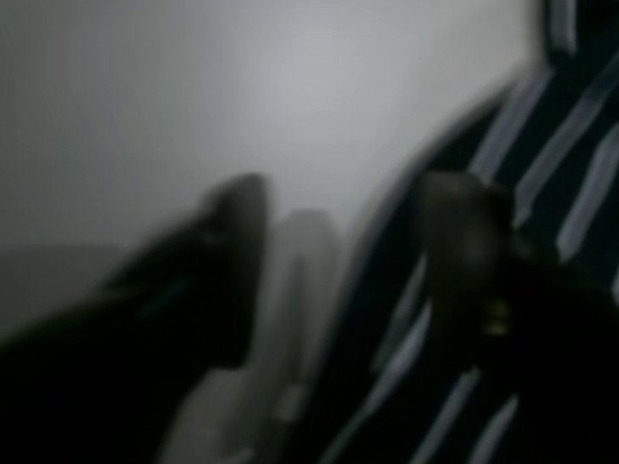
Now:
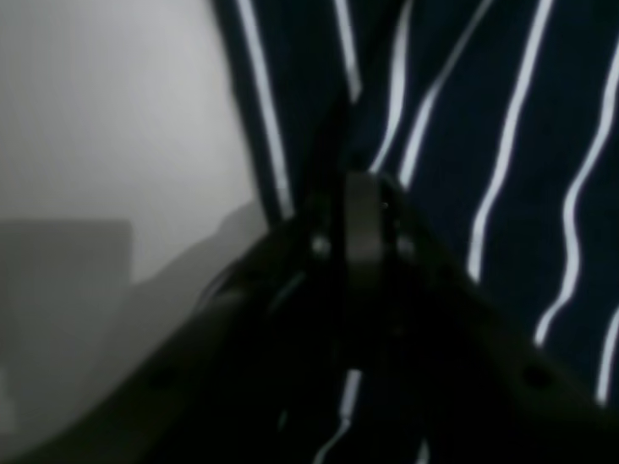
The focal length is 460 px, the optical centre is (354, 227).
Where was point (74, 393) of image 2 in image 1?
[384, 191]
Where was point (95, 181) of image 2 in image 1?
[432, 44]
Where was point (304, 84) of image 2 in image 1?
[590, 1]
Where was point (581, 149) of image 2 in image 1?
out of view
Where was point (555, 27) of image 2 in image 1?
out of view
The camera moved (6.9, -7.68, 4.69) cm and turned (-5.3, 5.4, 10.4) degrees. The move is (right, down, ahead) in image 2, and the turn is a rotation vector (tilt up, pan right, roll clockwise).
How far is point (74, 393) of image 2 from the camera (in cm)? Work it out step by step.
Same point in image 1: (384, 191)
Lens distortion: small
Corrected for the turn = (384, 191) rotated by (5.3, -5.4, -10.4) degrees = (330, 147)
Parallax in x = 330 - 74 = 256 px
Pixels from centre = 330 - 354 = -24 px
Depth = (focal length * move right - pixels from centre * move ahead) / parallax = (460 * 6.9 - (-24) * 4.69) / 256 = (3174 - (-112.56)) / 256 = 3286.56 / 256 = 12.8 cm
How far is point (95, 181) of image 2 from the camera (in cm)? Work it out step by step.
Same point in image 1: (432, 44)
Lens distortion: small
Corrected for the turn = (432, 44) rotated by (5.3, -5.4, -10.4) degrees = (351, -13)
Parallax in x = 351 - 95 = 256 px
Pixels from centre = 351 - 354 = -3 px
Depth = (focal length * move right - pixels from centre * move ahead) / parallax = (460 * 6.9 - (-3) * 4.69) / 256 = (3174 - (-14.07)) / 256 = 3188.07 / 256 = 12.5 cm
